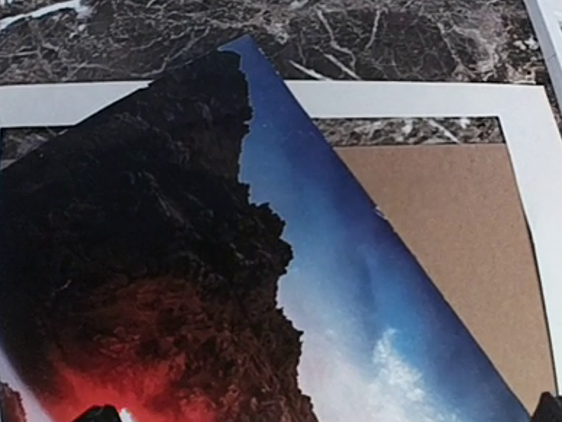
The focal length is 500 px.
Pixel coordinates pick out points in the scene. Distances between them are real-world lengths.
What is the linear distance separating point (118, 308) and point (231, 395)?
0.223 ft

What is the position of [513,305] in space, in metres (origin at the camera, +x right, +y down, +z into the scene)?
(0.134, 0.057, 0.265)

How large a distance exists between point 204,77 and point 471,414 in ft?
0.779

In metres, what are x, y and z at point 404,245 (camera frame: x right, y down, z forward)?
(0.067, 0.019, 0.264)

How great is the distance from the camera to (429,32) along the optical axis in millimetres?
311

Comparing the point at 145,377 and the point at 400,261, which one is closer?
the point at 145,377

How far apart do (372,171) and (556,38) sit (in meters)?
0.202

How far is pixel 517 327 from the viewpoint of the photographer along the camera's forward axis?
10.31 inches

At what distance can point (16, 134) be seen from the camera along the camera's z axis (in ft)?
0.800

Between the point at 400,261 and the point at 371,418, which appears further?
the point at 400,261

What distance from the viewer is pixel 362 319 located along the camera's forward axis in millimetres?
248

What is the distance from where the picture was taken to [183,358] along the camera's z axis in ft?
0.749

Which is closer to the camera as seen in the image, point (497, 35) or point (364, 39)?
point (364, 39)

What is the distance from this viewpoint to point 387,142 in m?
0.282

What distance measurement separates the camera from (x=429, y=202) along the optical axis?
0.898ft

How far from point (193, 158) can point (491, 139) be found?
7.31 inches

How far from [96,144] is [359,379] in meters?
0.182

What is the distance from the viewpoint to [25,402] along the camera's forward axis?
20.8 cm

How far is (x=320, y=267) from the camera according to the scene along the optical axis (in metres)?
0.252

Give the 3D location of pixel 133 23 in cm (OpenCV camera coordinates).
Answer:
(-9.0, -11.0, 27.4)

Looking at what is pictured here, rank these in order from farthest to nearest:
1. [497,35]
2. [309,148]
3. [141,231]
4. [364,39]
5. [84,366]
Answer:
1. [497,35]
2. [364,39]
3. [309,148]
4. [141,231]
5. [84,366]

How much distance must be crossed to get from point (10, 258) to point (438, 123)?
10.02 inches

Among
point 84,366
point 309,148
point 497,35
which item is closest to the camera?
point 84,366
